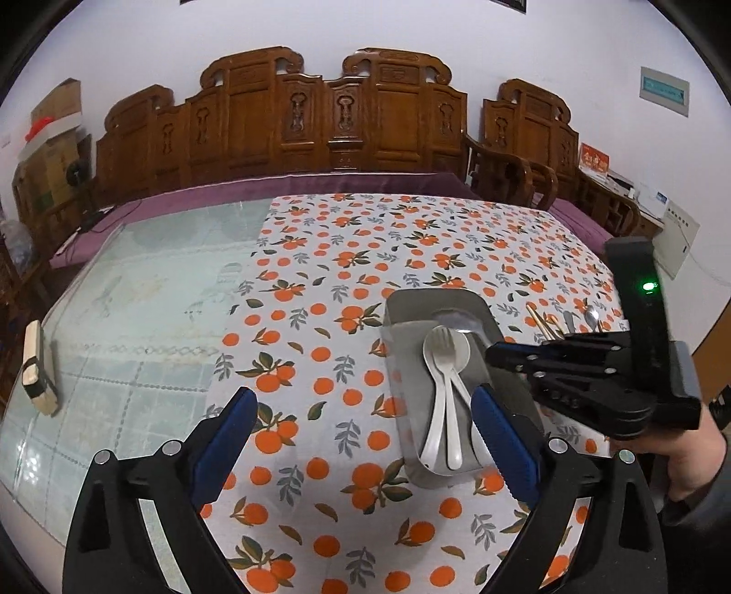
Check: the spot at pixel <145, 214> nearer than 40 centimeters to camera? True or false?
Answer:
false
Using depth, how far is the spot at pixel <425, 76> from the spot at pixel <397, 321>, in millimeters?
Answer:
1323 millimeters
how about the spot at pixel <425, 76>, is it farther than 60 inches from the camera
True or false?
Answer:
false
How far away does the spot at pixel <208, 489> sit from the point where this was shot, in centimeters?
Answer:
6.5 centimeters
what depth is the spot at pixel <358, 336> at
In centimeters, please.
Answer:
33.9 centimeters
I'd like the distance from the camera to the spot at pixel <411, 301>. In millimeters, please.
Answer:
332 millimeters
